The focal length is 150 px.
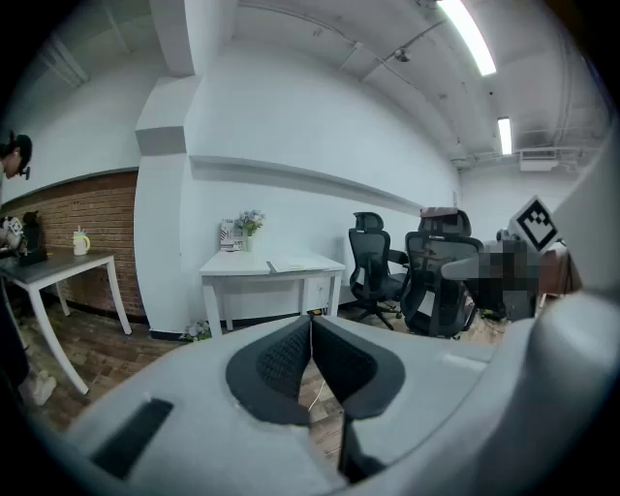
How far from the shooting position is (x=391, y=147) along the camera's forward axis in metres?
1.570

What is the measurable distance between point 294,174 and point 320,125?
552 millimetres

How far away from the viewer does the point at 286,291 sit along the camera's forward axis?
1.382 metres

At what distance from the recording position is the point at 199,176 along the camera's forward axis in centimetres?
95.3

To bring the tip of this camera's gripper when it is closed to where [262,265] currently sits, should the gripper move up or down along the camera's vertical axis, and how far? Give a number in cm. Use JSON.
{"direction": "down", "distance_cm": 5.4}

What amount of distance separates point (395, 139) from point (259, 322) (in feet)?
9.226

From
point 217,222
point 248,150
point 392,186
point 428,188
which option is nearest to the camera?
point 248,150

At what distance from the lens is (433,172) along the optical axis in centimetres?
209.7

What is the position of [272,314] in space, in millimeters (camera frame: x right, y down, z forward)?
(-378, 687, 1360)

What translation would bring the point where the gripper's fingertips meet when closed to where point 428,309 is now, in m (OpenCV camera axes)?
(0.755, 0.359, 0.639)

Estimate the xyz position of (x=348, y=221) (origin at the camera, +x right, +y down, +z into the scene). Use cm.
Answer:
(41.8, -27.2, 157.7)

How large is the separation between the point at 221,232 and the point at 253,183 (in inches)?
19.02

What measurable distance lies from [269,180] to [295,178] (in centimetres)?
24.5

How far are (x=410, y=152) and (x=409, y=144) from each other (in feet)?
0.453

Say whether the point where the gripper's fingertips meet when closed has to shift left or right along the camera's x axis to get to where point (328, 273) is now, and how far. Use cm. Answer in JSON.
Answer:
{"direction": "right", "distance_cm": 10.3}

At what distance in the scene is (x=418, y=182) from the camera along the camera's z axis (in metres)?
1.867

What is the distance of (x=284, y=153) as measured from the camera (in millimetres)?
1064

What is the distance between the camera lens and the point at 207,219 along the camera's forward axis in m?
1.032

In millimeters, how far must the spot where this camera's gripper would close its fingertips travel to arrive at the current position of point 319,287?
1475

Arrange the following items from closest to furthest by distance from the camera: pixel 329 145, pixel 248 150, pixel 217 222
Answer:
1. pixel 248 150
2. pixel 217 222
3. pixel 329 145

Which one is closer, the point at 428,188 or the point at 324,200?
the point at 324,200

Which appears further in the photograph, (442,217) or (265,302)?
(265,302)

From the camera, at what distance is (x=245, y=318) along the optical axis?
1254 millimetres

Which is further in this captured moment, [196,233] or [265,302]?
[265,302]

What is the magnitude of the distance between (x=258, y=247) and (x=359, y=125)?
1719 mm

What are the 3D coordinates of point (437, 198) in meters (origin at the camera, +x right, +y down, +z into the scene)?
(2.423, -0.914, 2.204)

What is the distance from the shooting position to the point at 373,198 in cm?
169.5
